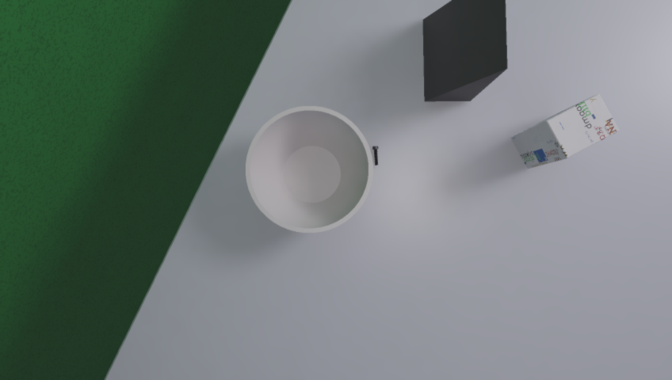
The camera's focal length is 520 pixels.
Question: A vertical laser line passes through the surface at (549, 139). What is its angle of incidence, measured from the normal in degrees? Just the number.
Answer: 90

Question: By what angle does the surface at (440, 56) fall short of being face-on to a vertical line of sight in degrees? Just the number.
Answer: 68

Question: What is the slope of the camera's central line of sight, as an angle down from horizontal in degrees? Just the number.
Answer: 87

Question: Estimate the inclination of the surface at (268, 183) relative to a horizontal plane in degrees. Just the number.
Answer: 62

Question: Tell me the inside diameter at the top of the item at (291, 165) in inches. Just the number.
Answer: 4.4

